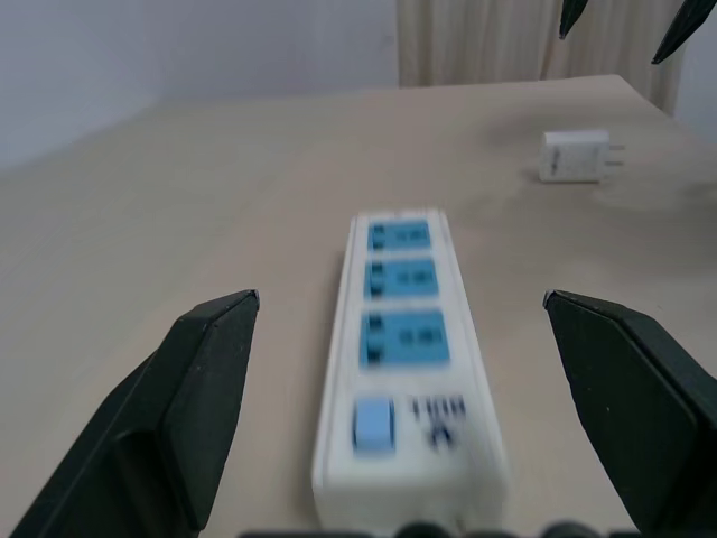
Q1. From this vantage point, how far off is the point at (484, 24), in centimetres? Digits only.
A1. 88.3

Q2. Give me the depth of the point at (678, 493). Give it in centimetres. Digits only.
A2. 6.3

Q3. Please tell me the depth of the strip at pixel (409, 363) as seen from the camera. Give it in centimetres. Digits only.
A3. 14.6

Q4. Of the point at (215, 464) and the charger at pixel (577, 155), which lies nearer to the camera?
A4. point at (215, 464)

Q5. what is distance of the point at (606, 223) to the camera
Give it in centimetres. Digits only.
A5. 26.8

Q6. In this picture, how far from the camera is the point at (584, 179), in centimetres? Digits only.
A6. 32.2

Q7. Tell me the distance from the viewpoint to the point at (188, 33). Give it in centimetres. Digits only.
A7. 79.3

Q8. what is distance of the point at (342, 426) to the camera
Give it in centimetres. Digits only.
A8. 12.9

